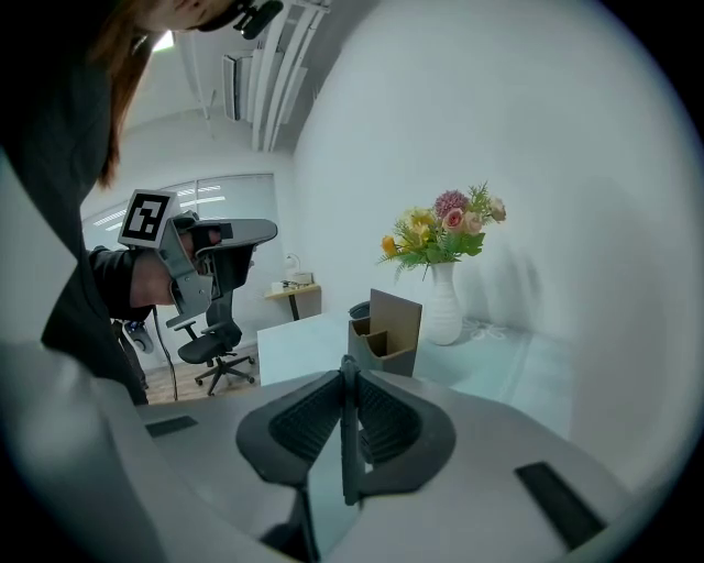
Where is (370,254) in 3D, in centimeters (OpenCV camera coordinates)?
(10.2, -16.8, 92.1)

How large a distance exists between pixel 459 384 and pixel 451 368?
0.04m

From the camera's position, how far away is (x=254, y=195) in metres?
1.87

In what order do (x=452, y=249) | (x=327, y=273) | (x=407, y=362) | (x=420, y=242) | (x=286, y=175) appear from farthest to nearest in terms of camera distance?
(x=286, y=175), (x=327, y=273), (x=420, y=242), (x=452, y=249), (x=407, y=362)

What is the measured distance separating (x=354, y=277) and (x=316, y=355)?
0.76 m

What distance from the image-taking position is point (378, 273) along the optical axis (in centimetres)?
88.2

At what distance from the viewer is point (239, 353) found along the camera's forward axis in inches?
70.94

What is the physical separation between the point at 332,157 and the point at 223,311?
1569 mm

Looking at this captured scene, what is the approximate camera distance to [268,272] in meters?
2.06

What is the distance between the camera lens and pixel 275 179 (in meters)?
1.96

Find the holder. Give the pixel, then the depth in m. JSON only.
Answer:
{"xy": [387, 331], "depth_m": 0.287}

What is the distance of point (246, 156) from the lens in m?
1.72

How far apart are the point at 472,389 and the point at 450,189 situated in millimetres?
553

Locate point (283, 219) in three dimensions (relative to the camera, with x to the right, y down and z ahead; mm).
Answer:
(-932, -883, 2070)

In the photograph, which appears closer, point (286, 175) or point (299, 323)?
point (299, 323)

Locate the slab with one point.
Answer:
(350, 441)

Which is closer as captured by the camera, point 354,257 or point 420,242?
point 420,242

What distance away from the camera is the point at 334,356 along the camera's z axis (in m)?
0.39

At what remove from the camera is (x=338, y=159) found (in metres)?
1.00
